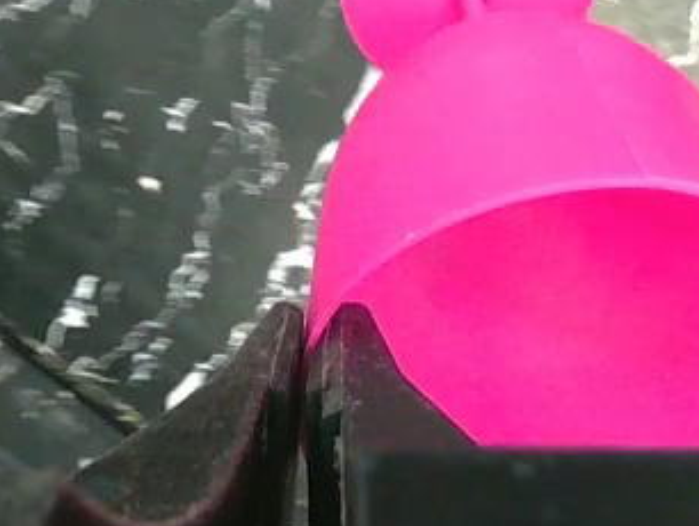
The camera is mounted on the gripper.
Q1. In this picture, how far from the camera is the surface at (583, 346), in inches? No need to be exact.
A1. 7 in.

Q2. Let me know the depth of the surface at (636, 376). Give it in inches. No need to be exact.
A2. It's roughly 7 in from the lens.

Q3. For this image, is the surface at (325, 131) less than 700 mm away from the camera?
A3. Yes

